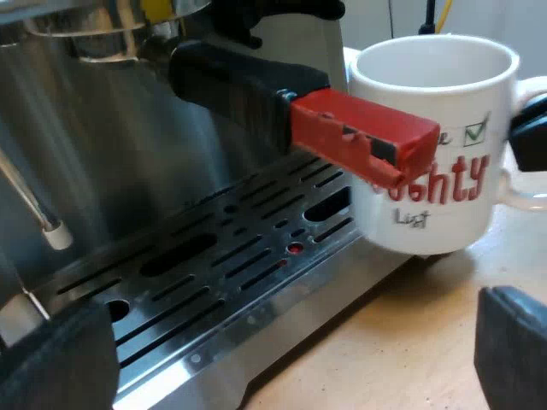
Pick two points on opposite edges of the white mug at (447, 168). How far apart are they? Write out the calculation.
Real span ≈ 12.9 cm
Endpoints: (447, 35), (447, 251)
Apparent span = 251 − 35 = 216 px
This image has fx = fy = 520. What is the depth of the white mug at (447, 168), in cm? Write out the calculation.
Distance = focal length × real span / apparent span = 520 × 12.9 / 216 = 31.1 cm
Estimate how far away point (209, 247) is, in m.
0.349
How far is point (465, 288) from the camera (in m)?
0.369
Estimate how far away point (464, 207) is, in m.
0.293
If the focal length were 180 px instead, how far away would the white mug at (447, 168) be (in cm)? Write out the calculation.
Distance = focal length × real span / apparent span = 180 × 12.9 / 216 = 10.8 cm
